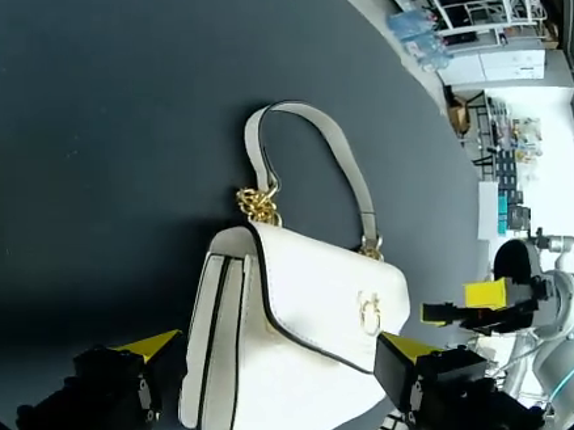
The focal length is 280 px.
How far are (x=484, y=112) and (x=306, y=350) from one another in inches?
223.06

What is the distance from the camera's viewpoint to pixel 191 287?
0.512 ft

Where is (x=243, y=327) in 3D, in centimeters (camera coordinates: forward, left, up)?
(12.2, 2.1, -5.2)

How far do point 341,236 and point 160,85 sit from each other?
20.2 cm

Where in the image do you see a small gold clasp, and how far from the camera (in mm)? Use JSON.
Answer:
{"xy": [366, 312], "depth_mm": 183}

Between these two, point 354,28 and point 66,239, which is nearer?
point 66,239

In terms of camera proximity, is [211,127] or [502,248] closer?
[211,127]

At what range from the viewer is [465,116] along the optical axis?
4.07 meters

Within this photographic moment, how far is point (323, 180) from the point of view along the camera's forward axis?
9.60 inches

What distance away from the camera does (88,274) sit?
0.11 meters

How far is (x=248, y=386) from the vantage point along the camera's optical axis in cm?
11.4

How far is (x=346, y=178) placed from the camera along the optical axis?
27.0 centimetres

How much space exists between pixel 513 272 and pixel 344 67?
32.0cm

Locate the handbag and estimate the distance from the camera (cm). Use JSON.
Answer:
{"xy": [311, 324], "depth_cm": 13.8}

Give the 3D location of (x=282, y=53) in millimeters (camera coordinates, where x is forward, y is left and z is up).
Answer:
(209, 3, 139)

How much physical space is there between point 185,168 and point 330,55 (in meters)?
0.20

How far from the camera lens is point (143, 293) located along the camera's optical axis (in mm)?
134

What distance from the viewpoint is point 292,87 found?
218 millimetres

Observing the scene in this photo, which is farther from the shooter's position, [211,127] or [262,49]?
[262,49]
